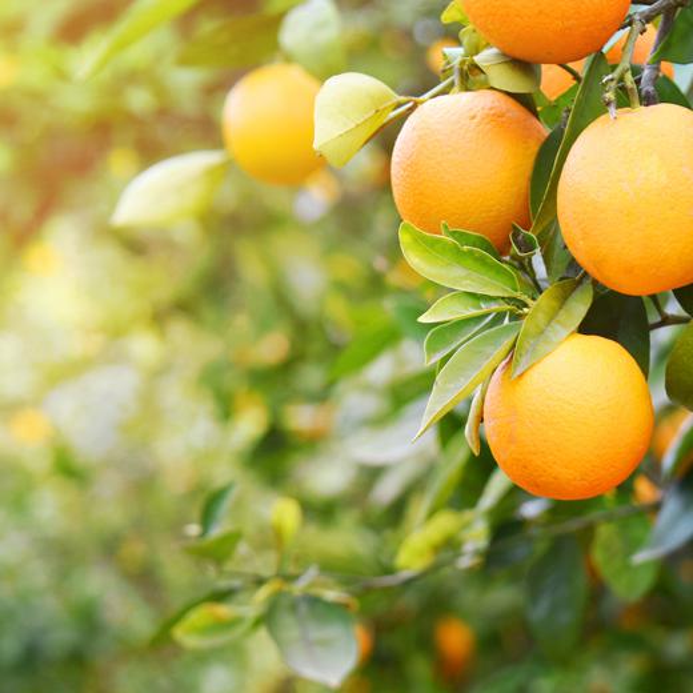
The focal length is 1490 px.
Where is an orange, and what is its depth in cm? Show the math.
Position in the image: (571, 420)
Edges: (496, 460), (644, 379)
Apparent size = √((644 - 496)² + (460 - 379)²) = 169 px
True size ≈ 7.0 cm
Depth = focal length × true size / apparent size = 1490 × 7.0 / 169 = 61.7 cm
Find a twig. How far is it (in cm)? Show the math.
Position in the image: (657, 64)
Edges: (644, 104), (671, 7)
Apparent size = √((671 - 644)² + (104 - 7)²) = 101 px
True size ≈ 4.3 cm
Depth = focal length × true size / apparent size = 1490 × 4.3 / 101 = 63.4 cm
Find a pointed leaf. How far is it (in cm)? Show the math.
Position in the image: (456, 264)
Edges: (400, 240), (517, 289)
Apparent size = √((517 - 400)² + (289 - 240)²) = 127 px
True size ≈ 5.4 cm
Depth = focal length × true size / apparent size = 1490 × 5.4 / 127 = 63.4 cm
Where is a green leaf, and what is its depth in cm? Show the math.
Position in the image: (572, 132)
Edges: (536, 236), (603, 55)
Apparent size = √((603 - 536)² + (236 - 55)²) = 193 px
True size ≈ 8.2 cm
Depth = focal length × true size / apparent size = 1490 × 8.2 / 193 = 63.3 cm
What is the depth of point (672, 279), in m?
0.606
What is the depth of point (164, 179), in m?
0.966
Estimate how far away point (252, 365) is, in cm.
177.9
